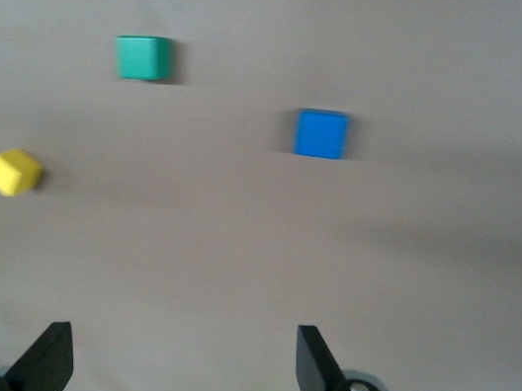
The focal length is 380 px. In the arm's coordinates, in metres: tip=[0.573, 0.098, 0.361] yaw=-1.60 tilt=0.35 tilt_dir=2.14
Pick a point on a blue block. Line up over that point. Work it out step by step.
Blue block: pixel (322, 128)
Spot straight below the gripper: (283, 156)
Offset right in the image: about 0.047 m
Offset up in the image: about 0.043 m
Image right, in the arm's axes = (cos(yaw), sin(yaw)) = (cos(-1.60), sin(-1.60)) = (-0.029, -1.000)
Image up, in the arm's axes = (-sin(yaw), cos(yaw)) = (1.000, -0.029)
Move = offset right * image right + offset up * image up = 0.047 * (-0.029, -1.000) + 0.043 * (1.000, -0.029) = (0.042, -0.048) m
Target = tip + move = (0.573, 0.098) + (0.042, -0.048) = (0.615, 0.050) m
Distance to move = sqrt(0.042^2 + (-0.048)^2) = 0.064 m
Lined up already (within 0.02 m)? 0.064 >= 0.02, so no
